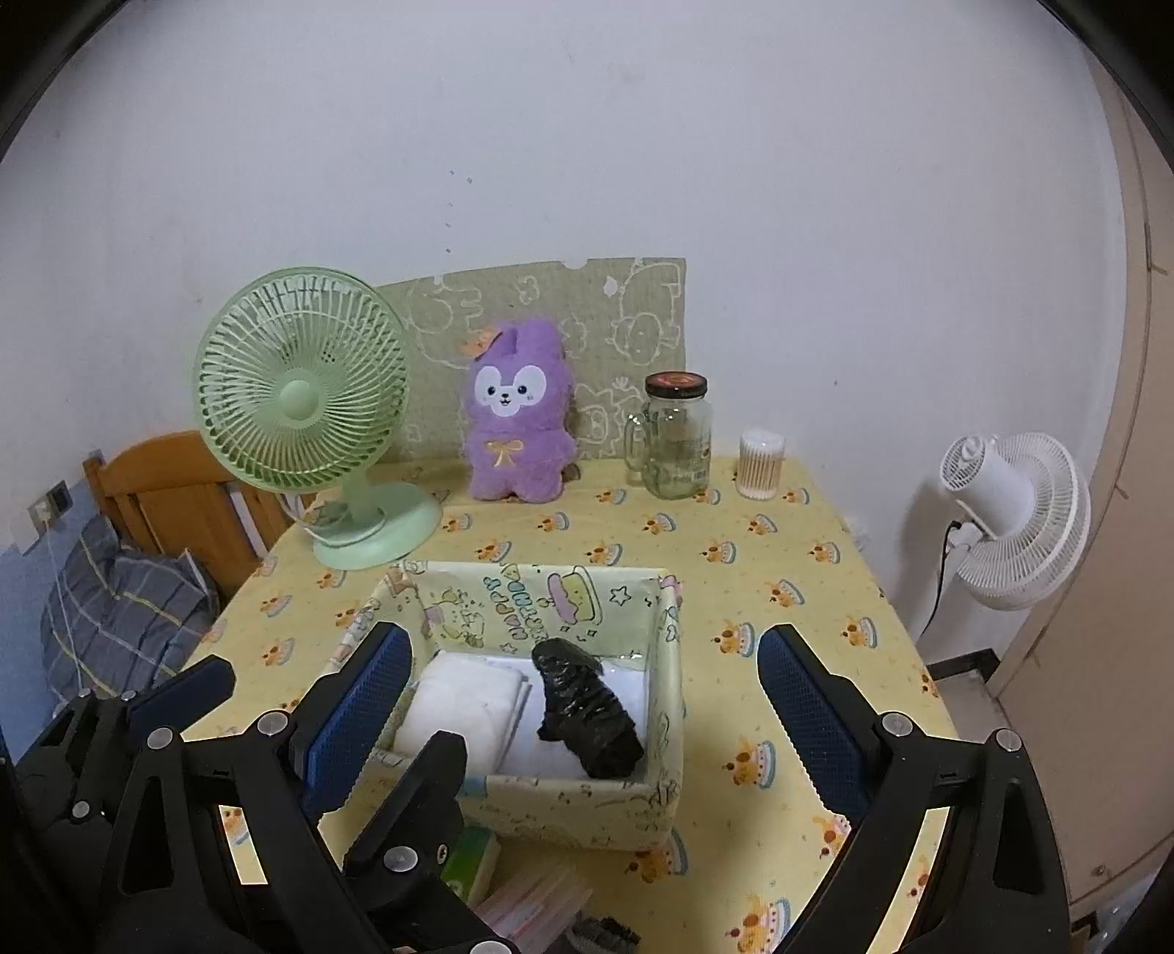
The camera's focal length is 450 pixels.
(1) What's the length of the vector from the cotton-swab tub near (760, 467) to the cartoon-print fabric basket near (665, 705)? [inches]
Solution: roughly 14.9 inches
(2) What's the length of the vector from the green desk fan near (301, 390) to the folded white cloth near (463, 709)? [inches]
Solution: roughly 11.0 inches
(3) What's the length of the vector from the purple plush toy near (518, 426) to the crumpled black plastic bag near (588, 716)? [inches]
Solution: roughly 13.7 inches
